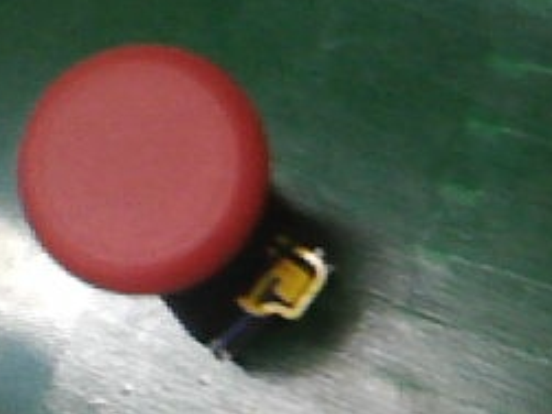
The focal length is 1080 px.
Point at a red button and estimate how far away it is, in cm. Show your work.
Location: (144, 157)
Edge pixels: (18, 168), (267, 168)
Apparent span = 267 − 18 = 249 px
Real span ≈ 3.7 cm
Depth = focal length × real span / apparent span = 1080 × 3.7 / 249 = 16.0 cm
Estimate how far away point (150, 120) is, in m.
0.158
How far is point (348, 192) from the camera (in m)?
0.232
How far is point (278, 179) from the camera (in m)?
0.235
